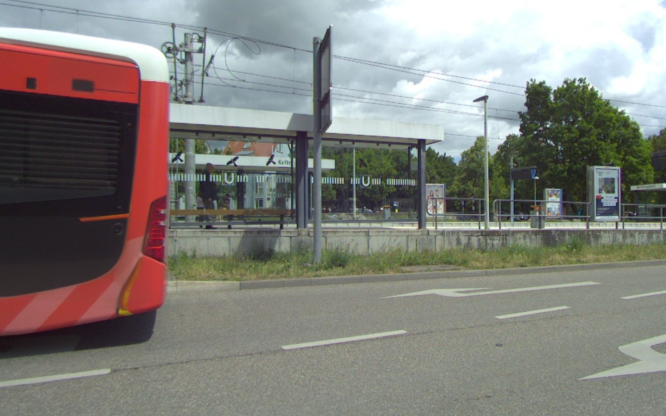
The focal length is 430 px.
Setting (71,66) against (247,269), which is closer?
(71,66)

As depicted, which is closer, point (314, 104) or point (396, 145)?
point (314, 104)

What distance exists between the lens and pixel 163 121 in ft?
14.7

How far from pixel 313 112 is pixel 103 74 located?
217 inches

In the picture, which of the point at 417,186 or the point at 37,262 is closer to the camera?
the point at 37,262

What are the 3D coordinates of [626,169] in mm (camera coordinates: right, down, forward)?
(27769, -3458, 39586)

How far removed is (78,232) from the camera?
4.22 meters

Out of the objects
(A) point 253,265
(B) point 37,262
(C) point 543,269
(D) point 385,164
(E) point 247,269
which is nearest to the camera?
(B) point 37,262

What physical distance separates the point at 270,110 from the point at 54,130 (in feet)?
21.7

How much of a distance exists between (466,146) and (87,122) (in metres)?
76.2

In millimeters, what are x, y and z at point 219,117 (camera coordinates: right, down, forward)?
(-2627, -2023, 10209)

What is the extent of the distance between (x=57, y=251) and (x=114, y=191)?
715mm

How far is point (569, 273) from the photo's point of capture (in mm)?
9285

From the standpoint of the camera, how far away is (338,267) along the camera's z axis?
28.2ft

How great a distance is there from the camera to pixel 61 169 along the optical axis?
4241 millimetres

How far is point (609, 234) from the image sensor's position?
48.1ft

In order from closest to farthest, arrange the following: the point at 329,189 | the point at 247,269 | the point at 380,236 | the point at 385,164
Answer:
the point at 247,269, the point at 380,236, the point at 329,189, the point at 385,164

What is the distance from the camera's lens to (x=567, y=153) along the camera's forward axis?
38159 mm

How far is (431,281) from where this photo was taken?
26.4ft

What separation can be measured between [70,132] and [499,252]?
374 inches

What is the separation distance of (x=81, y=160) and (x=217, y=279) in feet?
11.0

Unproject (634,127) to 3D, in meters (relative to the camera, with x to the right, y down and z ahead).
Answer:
(29.21, -7.50, 40.41)

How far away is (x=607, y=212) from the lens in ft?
48.8
